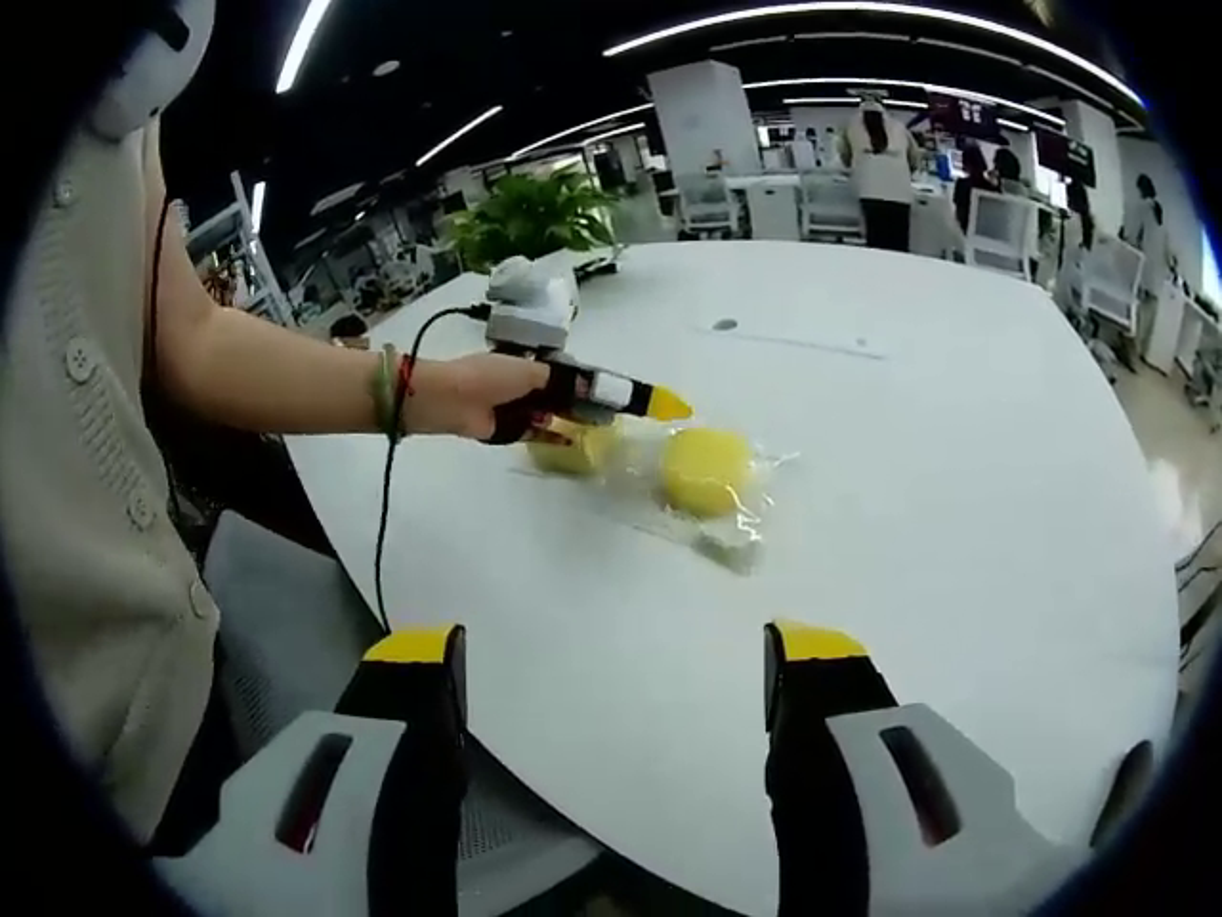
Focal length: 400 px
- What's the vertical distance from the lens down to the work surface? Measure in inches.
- 10.4 in
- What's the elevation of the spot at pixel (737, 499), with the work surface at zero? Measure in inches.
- 1.1 in
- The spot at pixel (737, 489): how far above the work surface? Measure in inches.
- 1.4 in
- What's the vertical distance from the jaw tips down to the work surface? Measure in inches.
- 5.6 in
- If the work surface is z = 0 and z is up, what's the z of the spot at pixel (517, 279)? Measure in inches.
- 8.1 in
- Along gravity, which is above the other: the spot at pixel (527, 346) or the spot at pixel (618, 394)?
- the spot at pixel (527, 346)
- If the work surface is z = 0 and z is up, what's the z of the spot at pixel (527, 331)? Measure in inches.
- 6.6 in
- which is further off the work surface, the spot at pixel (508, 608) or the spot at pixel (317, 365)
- the spot at pixel (317, 365)
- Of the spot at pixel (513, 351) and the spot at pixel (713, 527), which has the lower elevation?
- the spot at pixel (713, 527)
